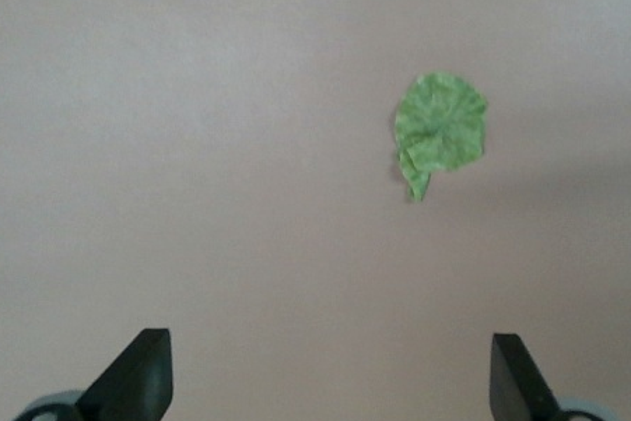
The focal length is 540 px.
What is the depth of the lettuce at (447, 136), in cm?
62.5
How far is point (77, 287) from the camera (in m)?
0.651
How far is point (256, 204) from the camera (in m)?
0.639
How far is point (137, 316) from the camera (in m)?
0.655
